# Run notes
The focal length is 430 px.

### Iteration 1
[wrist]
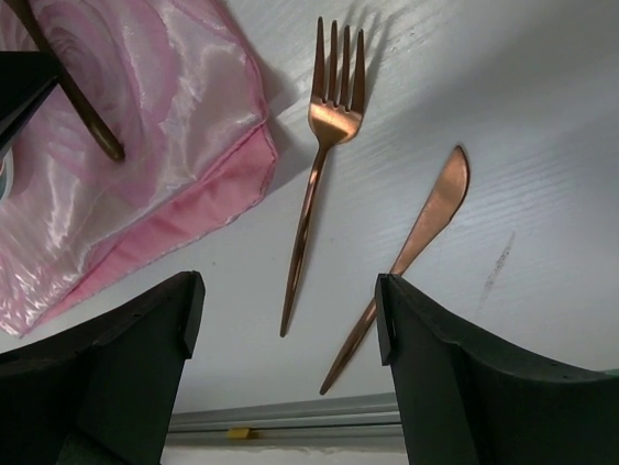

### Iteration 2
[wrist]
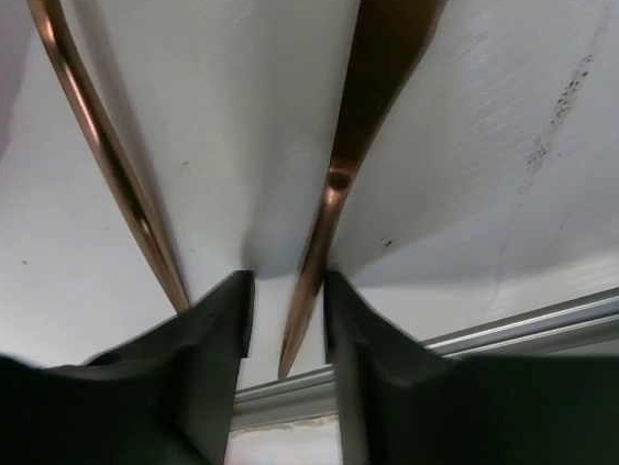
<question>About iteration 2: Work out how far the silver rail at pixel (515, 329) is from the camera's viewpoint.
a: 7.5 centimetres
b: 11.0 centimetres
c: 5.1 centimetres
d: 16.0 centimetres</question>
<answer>d</answer>
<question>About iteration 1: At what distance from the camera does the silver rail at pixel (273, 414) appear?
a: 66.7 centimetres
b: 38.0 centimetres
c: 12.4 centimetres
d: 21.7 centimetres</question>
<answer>b</answer>
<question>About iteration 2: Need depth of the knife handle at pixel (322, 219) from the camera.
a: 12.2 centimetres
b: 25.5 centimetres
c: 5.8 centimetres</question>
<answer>a</answer>
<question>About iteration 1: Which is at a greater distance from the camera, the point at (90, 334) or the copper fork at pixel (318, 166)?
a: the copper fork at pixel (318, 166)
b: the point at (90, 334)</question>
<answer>a</answer>
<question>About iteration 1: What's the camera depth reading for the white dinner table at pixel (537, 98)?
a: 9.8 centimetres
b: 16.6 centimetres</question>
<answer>b</answer>
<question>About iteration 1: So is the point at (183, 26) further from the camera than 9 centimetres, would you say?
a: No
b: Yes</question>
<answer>b</answer>
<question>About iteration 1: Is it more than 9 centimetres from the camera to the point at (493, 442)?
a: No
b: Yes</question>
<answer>a</answer>
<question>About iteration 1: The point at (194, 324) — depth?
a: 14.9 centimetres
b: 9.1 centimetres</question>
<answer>a</answer>
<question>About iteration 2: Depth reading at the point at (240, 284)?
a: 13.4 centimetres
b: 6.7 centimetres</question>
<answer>a</answer>
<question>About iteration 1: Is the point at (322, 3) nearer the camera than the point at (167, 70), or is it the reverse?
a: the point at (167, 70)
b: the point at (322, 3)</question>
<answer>b</answer>
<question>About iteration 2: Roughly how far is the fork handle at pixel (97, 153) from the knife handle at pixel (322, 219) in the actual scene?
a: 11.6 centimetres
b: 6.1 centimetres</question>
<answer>b</answer>
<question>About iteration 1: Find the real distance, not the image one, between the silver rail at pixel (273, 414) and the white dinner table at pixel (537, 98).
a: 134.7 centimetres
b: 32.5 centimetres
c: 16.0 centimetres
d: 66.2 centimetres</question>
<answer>b</answer>
